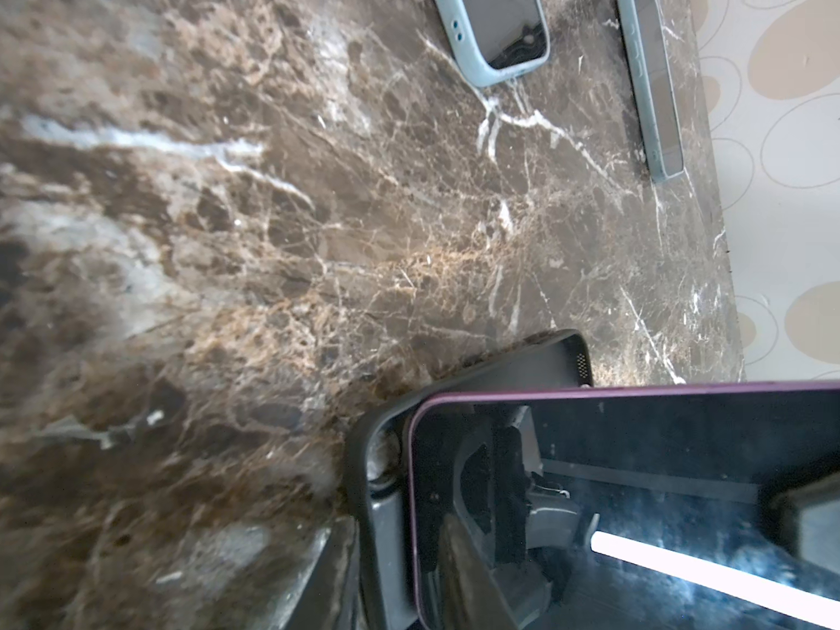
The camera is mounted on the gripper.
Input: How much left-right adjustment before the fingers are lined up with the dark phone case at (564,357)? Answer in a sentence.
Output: The off-center distance of the dark phone case at (564,357) from the gripper centerline is 8.7 centimeters right.
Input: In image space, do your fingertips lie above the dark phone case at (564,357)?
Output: No.
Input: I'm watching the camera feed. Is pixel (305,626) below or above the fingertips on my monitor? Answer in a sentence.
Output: Pixel (305,626) appears below the fingertips in the picture.
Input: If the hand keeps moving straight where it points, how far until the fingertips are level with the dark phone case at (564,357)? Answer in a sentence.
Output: Along where the gripper points, the separation between its tips and the dark phone case at (564,357) is 9.9 centimeters.
